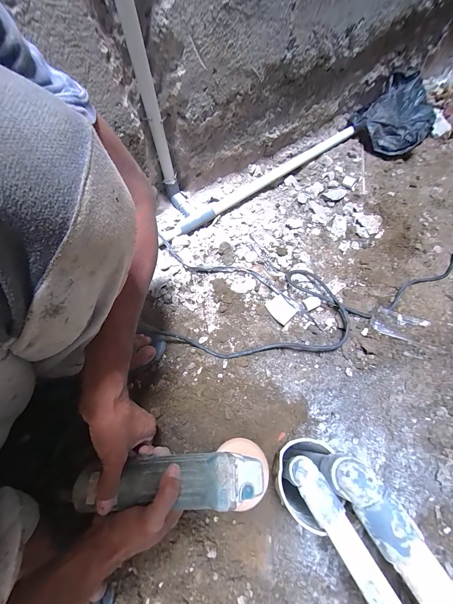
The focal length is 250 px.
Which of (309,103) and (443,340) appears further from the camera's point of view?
(309,103)

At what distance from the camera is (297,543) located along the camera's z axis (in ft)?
1.327

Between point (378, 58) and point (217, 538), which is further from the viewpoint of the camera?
point (378, 58)

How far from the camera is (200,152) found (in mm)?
594

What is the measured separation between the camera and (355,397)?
0.475 m

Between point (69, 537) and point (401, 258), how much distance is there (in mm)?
835

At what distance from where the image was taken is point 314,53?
1.916 ft

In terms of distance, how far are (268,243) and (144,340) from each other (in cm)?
36.9

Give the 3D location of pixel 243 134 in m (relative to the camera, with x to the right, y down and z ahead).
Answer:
(0.043, -0.424, 0.631)

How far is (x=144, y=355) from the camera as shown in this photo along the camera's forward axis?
1.584 ft

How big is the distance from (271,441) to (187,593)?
23.0cm

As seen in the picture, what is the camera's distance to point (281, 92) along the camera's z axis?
2.034 feet

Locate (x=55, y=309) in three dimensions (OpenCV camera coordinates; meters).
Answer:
(-0.115, 0.005, 0.168)

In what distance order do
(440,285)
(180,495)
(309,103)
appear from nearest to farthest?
(180,495) → (440,285) → (309,103)

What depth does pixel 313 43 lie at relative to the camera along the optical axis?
578 millimetres

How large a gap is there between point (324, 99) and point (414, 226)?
0.448 meters

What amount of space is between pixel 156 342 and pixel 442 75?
1.556m

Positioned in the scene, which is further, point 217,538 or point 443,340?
point 443,340

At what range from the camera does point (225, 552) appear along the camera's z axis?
386mm

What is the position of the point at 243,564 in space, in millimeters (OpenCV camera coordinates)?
(26, 401, 382)

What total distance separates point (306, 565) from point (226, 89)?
86.3 centimetres

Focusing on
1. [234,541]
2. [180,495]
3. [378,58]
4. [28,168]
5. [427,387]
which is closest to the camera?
[28,168]

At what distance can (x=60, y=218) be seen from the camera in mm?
124
